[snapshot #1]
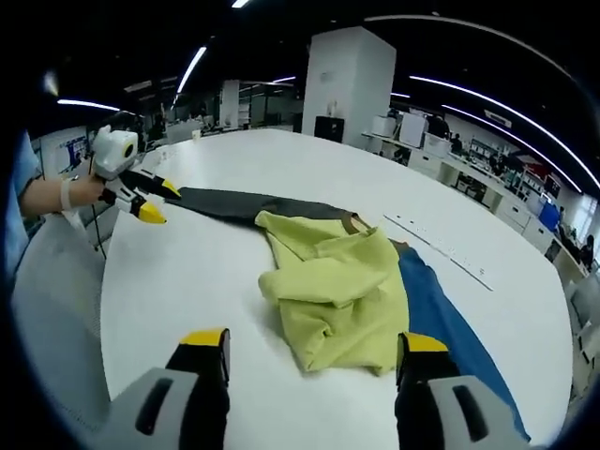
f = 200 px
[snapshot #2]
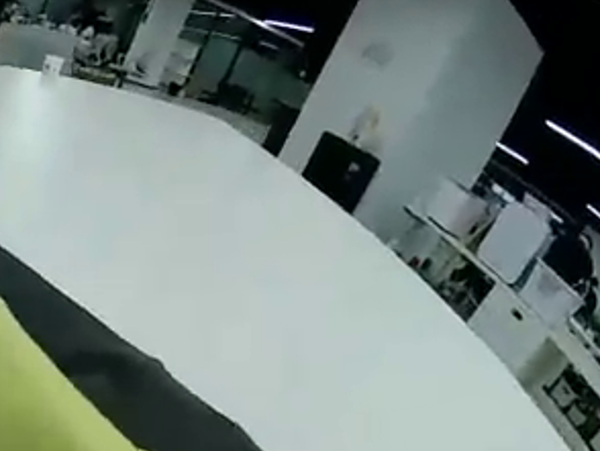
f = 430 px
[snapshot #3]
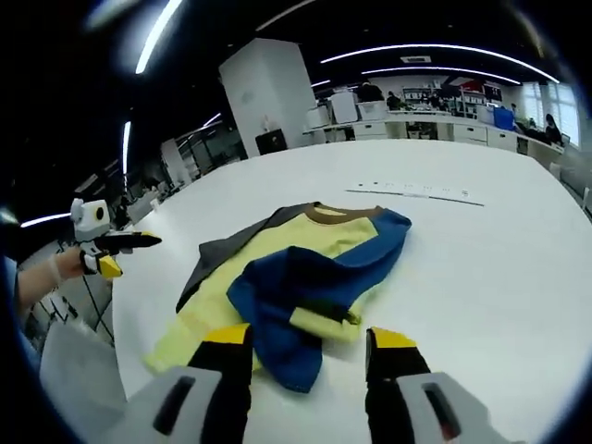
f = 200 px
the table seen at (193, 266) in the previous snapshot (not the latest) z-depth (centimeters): 45.7
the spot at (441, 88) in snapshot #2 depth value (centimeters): 254.0
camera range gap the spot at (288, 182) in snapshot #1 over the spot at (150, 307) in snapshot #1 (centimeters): 32.2
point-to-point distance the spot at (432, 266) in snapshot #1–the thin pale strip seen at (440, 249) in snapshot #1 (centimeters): 7.0
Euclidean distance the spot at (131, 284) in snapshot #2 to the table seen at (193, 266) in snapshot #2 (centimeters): 9.5
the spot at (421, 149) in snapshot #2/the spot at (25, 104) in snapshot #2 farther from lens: spot at (421, 149) in snapshot #2
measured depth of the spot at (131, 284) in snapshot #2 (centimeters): 37.0
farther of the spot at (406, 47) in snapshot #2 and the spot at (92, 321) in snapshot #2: spot at (406, 47) in snapshot #2
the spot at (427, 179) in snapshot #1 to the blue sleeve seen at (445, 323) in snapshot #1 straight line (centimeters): 73.6
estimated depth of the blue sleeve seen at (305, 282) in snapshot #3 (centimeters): 16.6
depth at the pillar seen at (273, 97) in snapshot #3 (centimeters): 215.6
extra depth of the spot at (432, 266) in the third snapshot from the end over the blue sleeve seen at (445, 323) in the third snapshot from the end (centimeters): 9.6
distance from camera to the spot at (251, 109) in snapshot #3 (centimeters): 244.1
